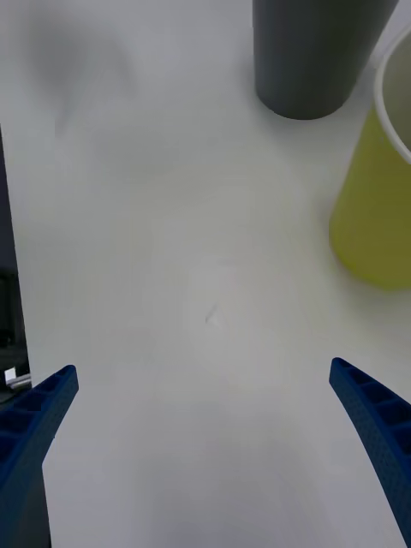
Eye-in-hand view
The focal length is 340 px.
Operator: Which is nearer in depth, the surface at column 138, row 195 or the green bin at column 378, row 213?
Robot: the green bin at column 378, row 213
Operator: What's the range from the camera to the surface at column 183, row 69? Answer in mm.
Robot: 575 millimetres
Operator: Tell me the distance from the viewpoint to the surface at column 71, row 339. Answer in mm.
Robot: 418 millimetres
Operator: From where this photo was taken, how far away is the surface at column 81, row 8? Answer in mm.
Robot: 626 millimetres
Operator: I'd like to know the distance between the surface at column 138, row 195 and the green bin at column 378, row 213. Answer in mm.
Robot: 317 millimetres
Operator: Estimate the distance from the camera to the surface at column 12, row 254. Answer in mm.
Robot: 459 millimetres
Operator: Distance of the surface at column 183, row 69 relative to the surface at column 12, row 254? Answer in mm.
Robot: 416 millimetres
